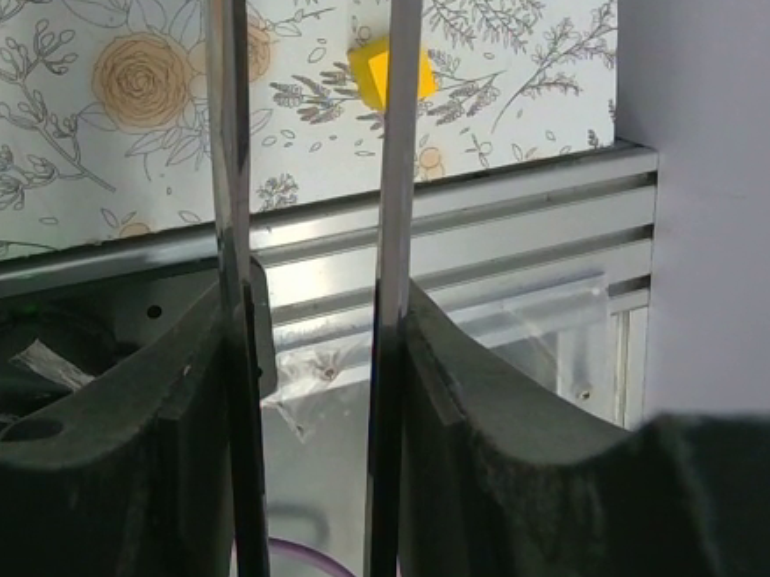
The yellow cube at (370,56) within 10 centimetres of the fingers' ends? No
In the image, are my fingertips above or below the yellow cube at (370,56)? Below
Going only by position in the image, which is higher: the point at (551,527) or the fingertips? The fingertips
